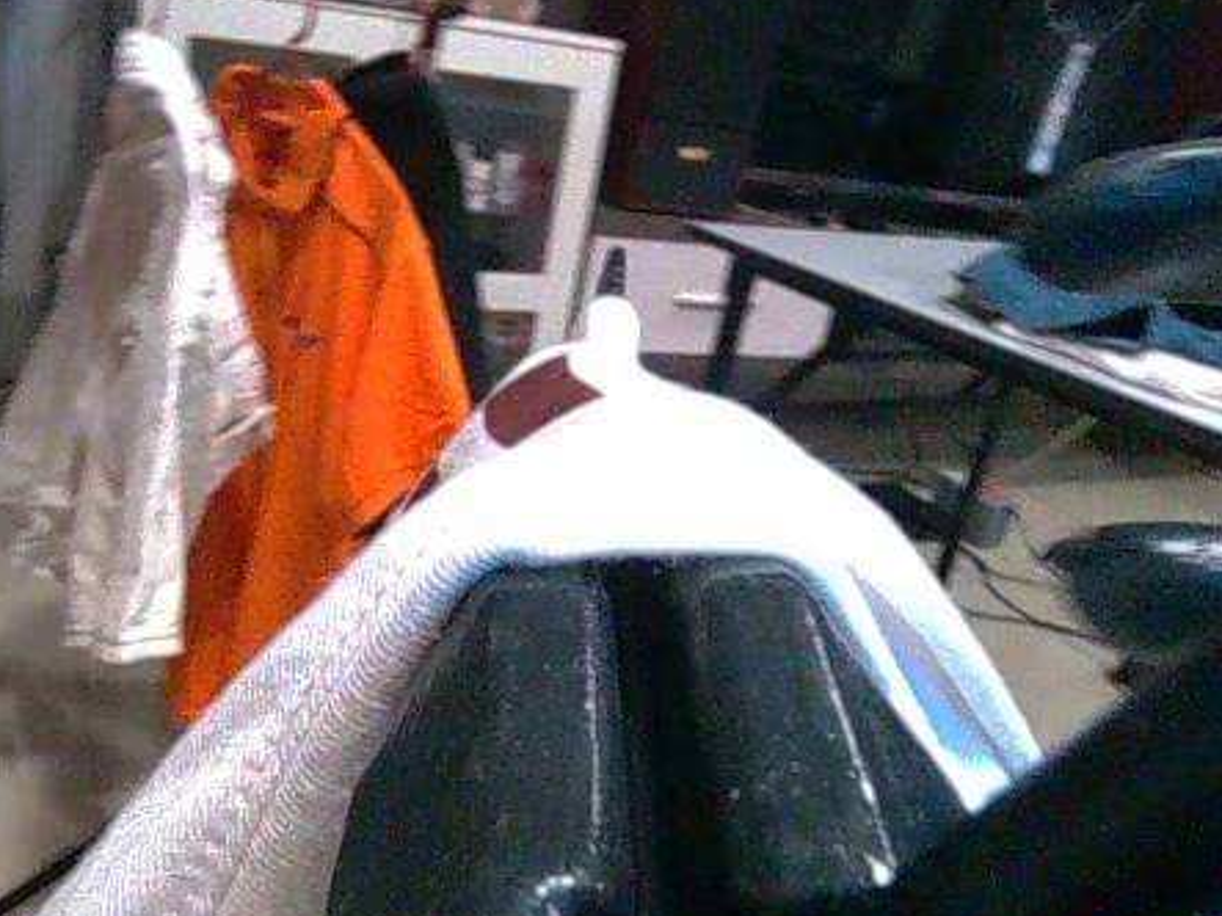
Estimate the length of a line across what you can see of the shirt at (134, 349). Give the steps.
True span: about 17.2 cm
Edges: (48, 322), (264, 391)
Apparent span = sqrt((264 - 48)^2 + (391 - 322)^2) = 227 px
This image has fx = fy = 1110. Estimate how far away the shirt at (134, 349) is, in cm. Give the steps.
Depth = focal length * true span / apparent span = 1110 * 17.2 / 227 = 84.1 cm
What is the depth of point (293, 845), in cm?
8.0
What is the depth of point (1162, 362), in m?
0.895
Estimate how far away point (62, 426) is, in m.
0.863
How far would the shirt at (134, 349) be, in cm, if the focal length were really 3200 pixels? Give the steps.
Depth = focal length * true span / apparent span = 3200 * 17.2 / 227 = 242.5 cm
